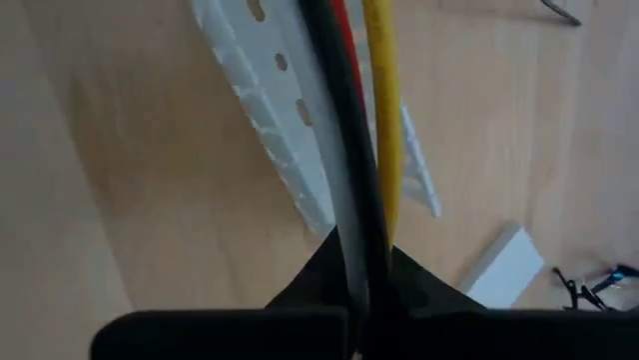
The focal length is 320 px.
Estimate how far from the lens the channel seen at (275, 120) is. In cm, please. approx. 16 centimeters
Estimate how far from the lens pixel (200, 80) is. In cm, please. approx. 14 centimeters
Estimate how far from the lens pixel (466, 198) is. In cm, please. approx. 22 centimeters
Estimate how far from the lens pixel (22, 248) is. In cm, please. approx. 13 centimeters
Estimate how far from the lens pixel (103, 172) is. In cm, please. approx. 13 centimeters
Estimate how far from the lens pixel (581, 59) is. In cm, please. approx. 23 centimeters
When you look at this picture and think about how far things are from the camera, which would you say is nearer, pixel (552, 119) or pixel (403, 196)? pixel (403, 196)
